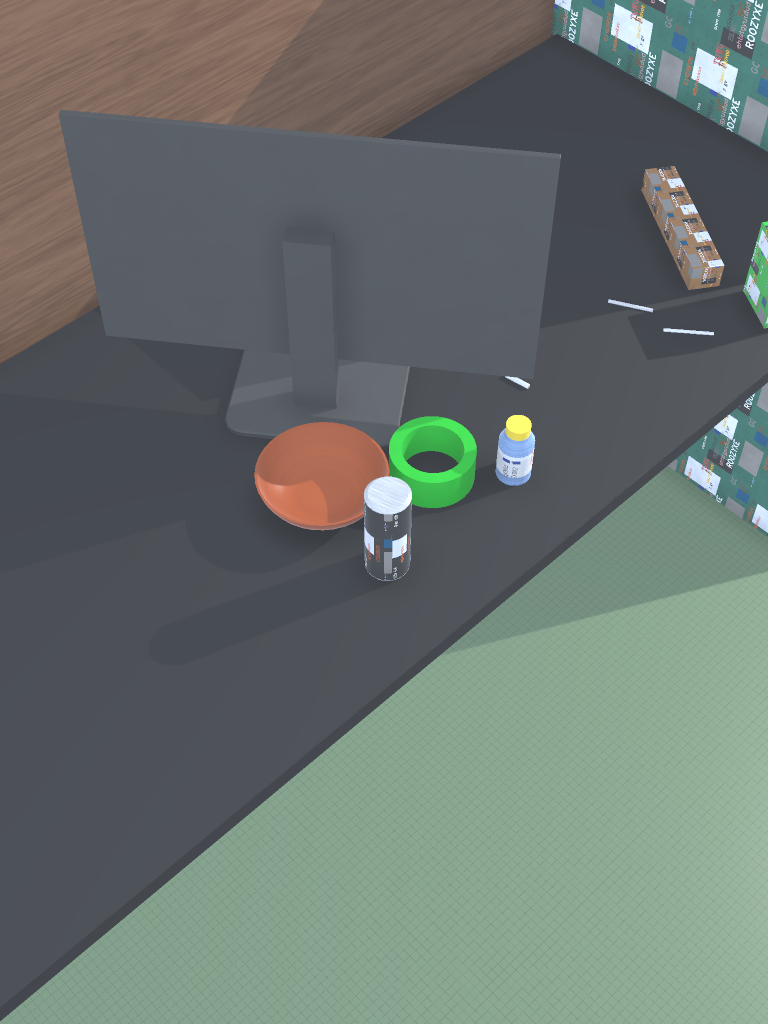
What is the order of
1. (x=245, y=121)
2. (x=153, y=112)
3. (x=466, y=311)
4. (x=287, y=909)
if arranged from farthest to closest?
(x=287, y=909) → (x=245, y=121) → (x=153, y=112) → (x=466, y=311)

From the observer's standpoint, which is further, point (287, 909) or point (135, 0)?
point (287, 909)

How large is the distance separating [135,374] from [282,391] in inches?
7.81

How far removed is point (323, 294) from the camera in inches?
64.21

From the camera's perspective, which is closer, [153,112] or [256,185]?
[256,185]

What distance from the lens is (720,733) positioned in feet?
7.807

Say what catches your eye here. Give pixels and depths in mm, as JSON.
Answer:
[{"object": "monitor", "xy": [315, 258], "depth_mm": 1589}]

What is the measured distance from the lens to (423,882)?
2.214 meters

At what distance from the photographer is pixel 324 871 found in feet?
7.300

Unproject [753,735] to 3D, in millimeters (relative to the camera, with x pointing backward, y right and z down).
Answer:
(-2377, 626, 378)

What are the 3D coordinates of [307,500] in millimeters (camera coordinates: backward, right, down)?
(-1700, -93, -14)

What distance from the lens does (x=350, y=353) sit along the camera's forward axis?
174.0 centimetres

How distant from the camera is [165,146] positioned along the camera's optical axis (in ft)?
5.010

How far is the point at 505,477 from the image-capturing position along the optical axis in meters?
1.713

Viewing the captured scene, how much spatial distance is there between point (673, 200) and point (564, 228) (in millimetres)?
157

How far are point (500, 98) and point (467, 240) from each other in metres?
0.725

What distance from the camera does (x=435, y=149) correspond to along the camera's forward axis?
1481mm

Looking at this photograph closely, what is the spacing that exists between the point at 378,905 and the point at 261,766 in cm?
79.6
